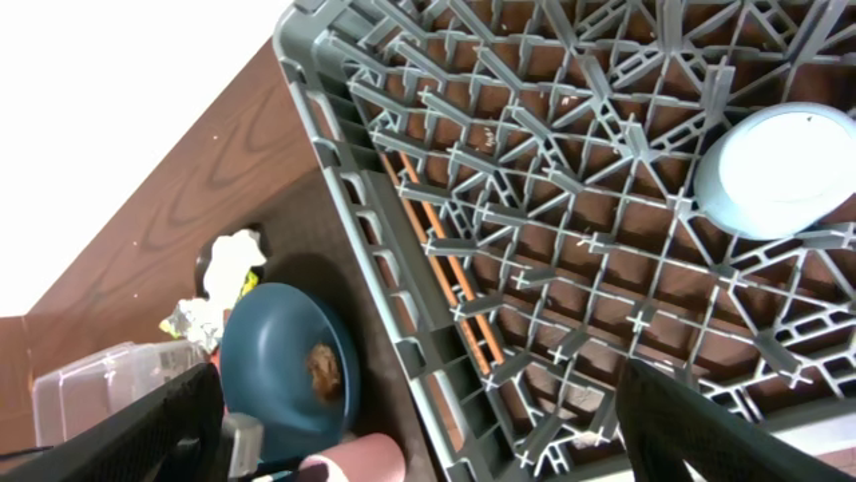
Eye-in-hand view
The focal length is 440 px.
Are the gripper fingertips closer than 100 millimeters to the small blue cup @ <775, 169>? Nope
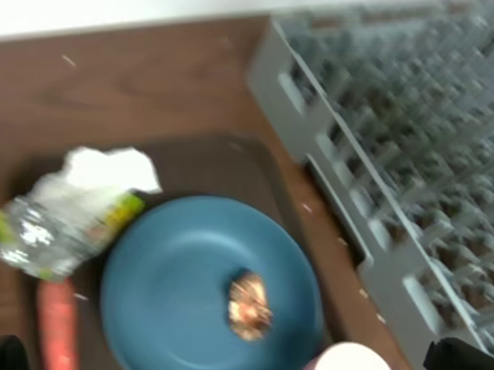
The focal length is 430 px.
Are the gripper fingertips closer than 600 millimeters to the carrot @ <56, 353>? Yep
